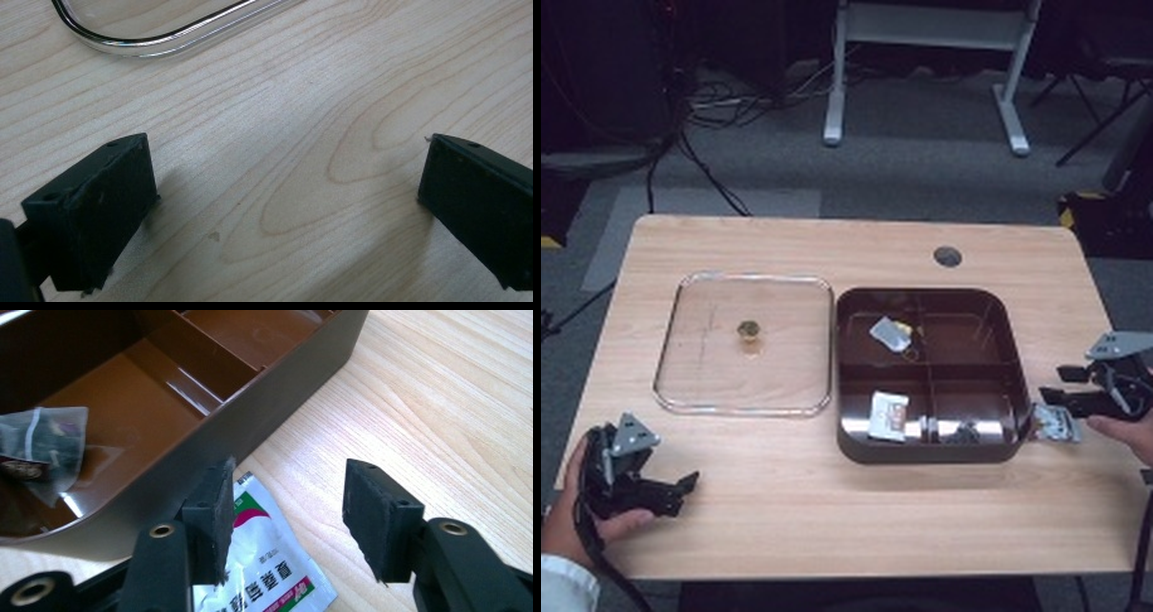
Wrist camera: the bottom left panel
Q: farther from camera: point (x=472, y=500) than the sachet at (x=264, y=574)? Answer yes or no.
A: Yes.
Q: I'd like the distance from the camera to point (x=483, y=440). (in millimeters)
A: 184mm.
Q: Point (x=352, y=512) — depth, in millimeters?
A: 93mm.
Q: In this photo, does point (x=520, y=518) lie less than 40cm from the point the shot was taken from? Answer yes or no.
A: Yes.
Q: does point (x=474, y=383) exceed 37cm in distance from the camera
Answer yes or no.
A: No.
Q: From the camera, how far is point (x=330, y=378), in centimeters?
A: 20.1cm.
